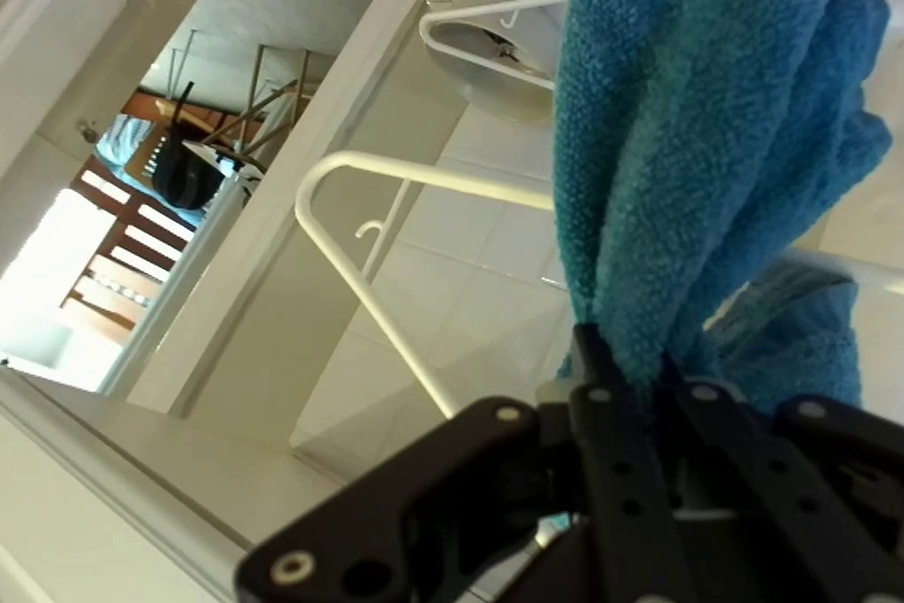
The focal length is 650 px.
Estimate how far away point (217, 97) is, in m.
3.907
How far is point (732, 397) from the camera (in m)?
0.126
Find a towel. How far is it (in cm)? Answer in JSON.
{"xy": [716, 141], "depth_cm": 13.4}
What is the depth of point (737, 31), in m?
0.132
